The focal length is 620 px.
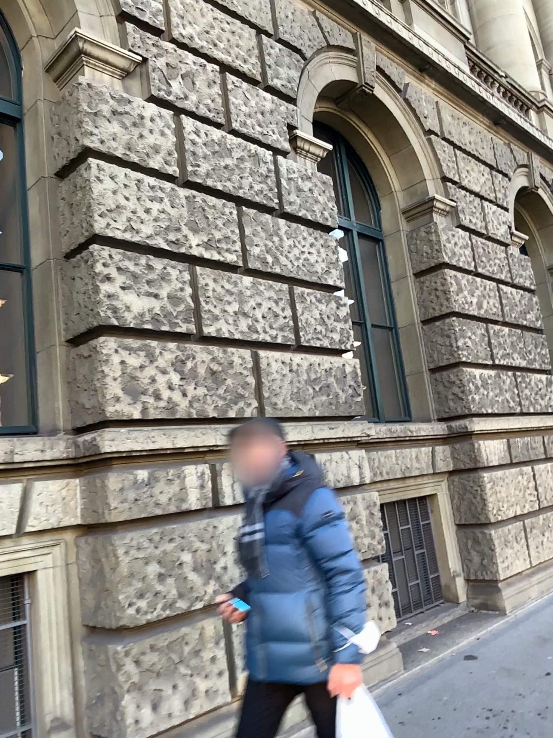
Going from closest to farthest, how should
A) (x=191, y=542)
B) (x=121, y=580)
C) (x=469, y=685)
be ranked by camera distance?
(x=121, y=580) < (x=191, y=542) < (x=469, y=685)

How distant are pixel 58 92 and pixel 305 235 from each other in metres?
1.97

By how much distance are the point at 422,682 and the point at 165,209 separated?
3546mm

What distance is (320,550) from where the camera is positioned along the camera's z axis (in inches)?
88.1

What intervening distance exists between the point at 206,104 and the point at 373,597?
3.58 metres

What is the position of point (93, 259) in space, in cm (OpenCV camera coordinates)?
(-100, -60, 336)

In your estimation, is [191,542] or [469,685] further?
[469,685]

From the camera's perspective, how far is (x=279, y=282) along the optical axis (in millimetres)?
4376

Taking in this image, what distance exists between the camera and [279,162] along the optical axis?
4.67m

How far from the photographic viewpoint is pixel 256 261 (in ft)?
13.9

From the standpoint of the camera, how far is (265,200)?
4.44 metres

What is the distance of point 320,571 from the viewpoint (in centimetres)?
225

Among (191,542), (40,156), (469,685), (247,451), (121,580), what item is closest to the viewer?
(247,451)

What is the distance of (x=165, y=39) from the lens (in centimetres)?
404

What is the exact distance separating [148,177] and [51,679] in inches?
109

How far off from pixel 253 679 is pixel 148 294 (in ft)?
6.85

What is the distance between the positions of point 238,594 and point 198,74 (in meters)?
3.42

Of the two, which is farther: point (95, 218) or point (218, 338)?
point (218, 338)

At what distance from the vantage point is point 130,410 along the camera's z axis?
3.27m

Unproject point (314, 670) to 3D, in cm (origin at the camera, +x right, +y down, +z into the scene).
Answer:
(13, 106, 219)

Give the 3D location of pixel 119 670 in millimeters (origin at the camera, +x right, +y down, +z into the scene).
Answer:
(-752, 1441, 2978)

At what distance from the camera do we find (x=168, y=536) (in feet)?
10.7

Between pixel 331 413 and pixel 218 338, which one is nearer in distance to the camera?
pixel 218 338
